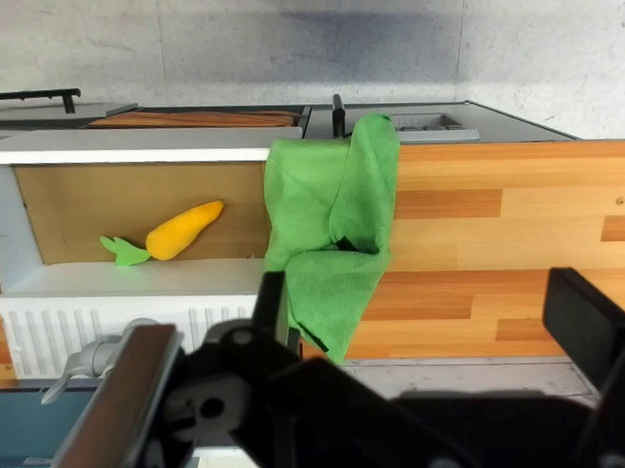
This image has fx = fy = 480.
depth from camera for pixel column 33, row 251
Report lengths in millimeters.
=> 640 mm, roughly.
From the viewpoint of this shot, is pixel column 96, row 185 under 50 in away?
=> yep
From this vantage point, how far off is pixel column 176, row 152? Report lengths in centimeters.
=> That's 50.3 cm.
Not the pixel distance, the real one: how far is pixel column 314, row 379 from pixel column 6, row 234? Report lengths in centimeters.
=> Around 63.2 cm.
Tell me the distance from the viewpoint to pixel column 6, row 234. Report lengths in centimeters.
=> 60.2 cm from the camera.
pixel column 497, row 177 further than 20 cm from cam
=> yep
